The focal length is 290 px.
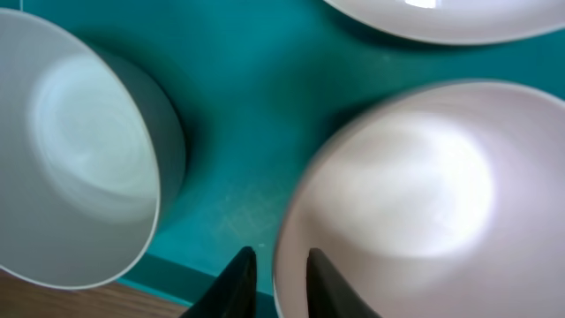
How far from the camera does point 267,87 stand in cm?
14.1

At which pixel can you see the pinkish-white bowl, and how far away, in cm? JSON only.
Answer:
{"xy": [415, 193], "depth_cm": 12.3}

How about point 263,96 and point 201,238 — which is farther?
point 201,238

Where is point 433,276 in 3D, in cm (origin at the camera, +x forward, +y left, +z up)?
(12.8, -6.9, -5.3)

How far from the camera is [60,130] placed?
0.162 meters

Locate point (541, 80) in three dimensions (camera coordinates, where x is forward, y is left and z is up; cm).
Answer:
(12.2, -11.3, 3.3)

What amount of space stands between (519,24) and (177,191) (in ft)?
0.525

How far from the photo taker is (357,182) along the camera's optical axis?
125mm

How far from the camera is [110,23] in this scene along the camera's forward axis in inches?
5.70

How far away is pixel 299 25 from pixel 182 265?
15.4 centimetres

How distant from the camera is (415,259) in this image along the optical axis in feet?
0.425

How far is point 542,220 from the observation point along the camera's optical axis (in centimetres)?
11.1

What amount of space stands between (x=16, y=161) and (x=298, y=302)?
170mm

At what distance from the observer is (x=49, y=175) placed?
0.549 ft

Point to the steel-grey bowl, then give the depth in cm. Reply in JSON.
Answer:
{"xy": [79, 150], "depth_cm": 16.5}

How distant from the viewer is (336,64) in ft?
0.437

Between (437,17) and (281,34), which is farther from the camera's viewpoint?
(281,34)

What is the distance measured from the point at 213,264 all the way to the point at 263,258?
3.3cm

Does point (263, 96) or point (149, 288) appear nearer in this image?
point (263, 96)
